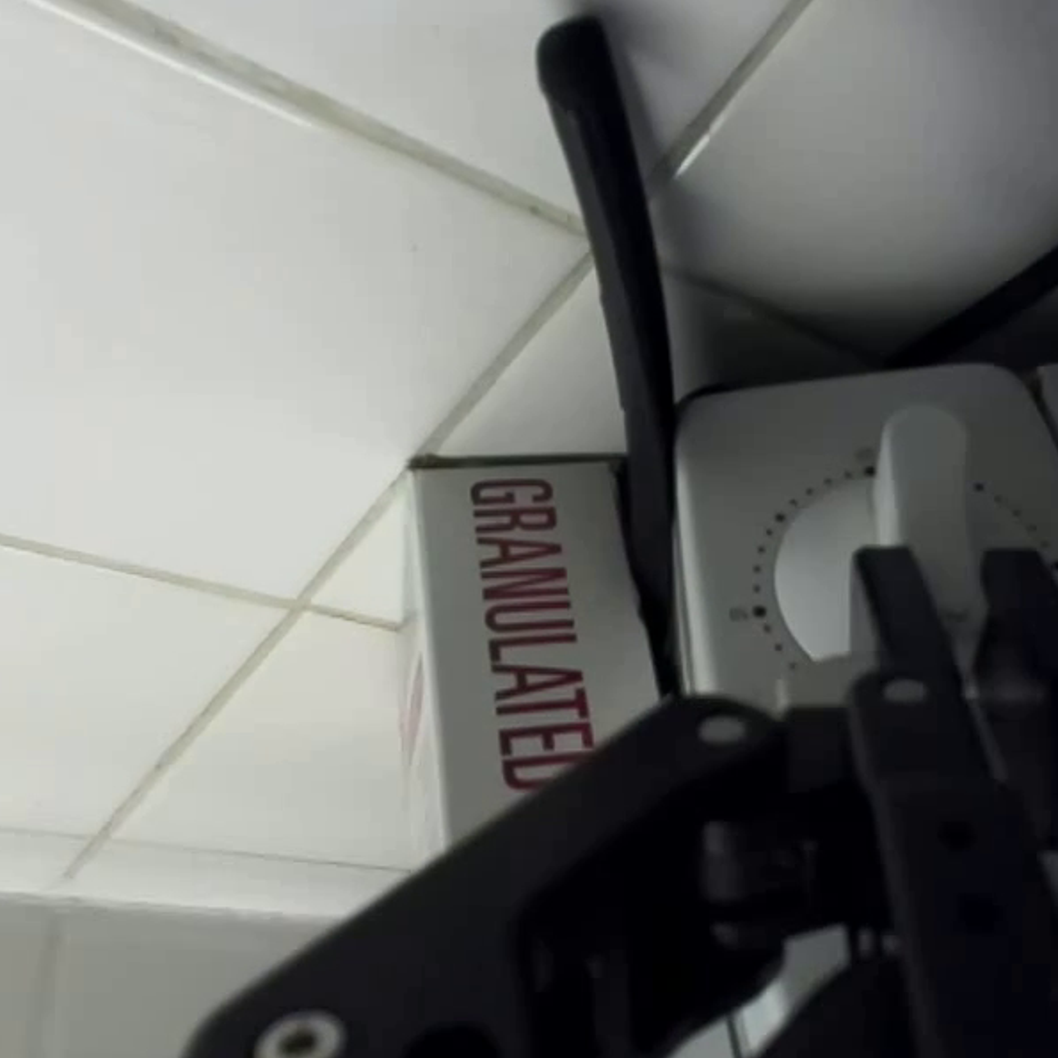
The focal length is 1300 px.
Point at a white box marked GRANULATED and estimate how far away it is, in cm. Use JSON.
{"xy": [532, 626], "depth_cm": 22.2}
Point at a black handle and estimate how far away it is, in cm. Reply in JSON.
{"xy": [614, 216], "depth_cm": 19.4}
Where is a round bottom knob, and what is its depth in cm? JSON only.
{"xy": [923, 470], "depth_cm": 18.4}
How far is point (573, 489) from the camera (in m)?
0.245
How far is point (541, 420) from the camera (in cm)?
24.3
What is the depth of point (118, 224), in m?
0.195
